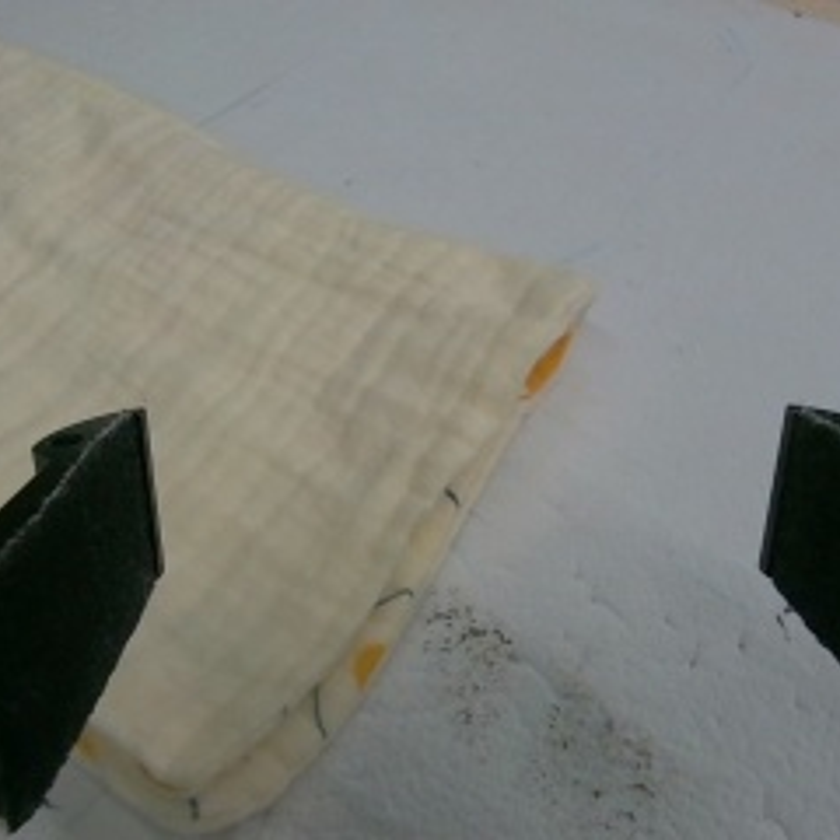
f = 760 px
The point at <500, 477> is 0.000 m above the table.
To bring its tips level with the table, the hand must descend 0.045 m.
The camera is 0.138 m above the table.
